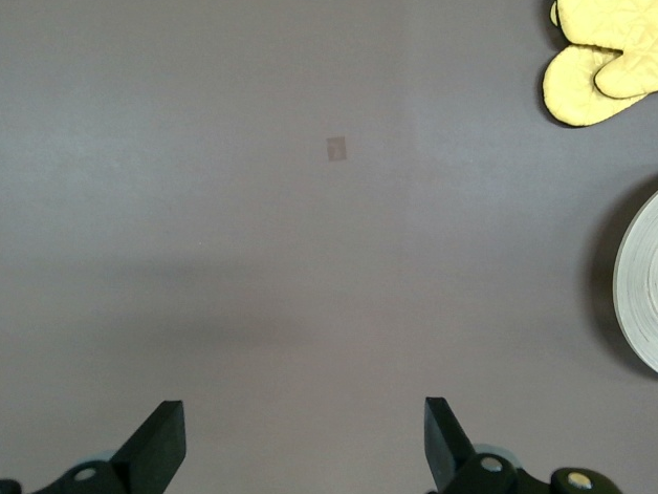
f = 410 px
depth of the point at (320,27)
(Unit: inches)
Answer: 20.2
How far is the point at (86,226) from where the picture was taken? (Unit: inches)
Answer: 21.6
What is the depth value of the point at (185,179)? (Unit: inches)
Answer: 21.2
Give the depth of the point at (85,105) relative to the camera. (Unit: inches)
Answer: 21.0
In this picture, how far from the camera is the point at (149,363)? (Unit: inches)
Answer: 22.2
how far away is the point at (466,276) from the camera in this shot
(Unit: inches)
Answer: 21.2
So how far away from us is the point at (614,37) in this picture? (Unit: inches)
Answer: 18.8
